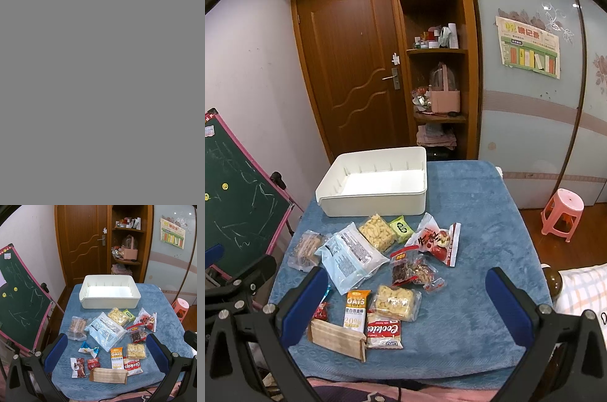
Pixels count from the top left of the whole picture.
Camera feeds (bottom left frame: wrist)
Input: How far away does the large pale blue bag at (106, 329) sit from the point where this was shot?
Output: The distance from the camera to the large pale blue bag at (106, 329) is 0.371 meters.
Input: Let me know the depth of the wooden door at (83, 243).
Output: From the lens, the wooden door at (83, 243) is about 1.307 meters away.
Input: how far is it the blue-covered table at (164, 314) to the wooden door at (83, 243)
Output: The Euclidean distance from the blue-covered table at (164, 314) to the wooden door at (83, 243) measures 1.514 meters.
Input: Which one is deeper in the image, the blue-covered table at (164, 314) or the brown paper pack at (108, 375)?
Output: Out of the brown paper pack at (108, 375) and the blue-covered table at (164, 314), the one further from the camera is the blue-covered table.
